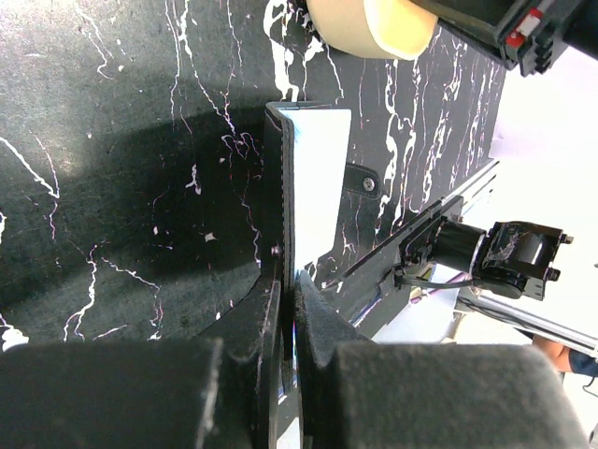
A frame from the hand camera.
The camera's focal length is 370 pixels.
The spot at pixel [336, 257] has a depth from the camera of 0.32 m.
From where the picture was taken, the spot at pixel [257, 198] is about 0.22 m away.
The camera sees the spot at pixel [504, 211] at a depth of 0.72 m.
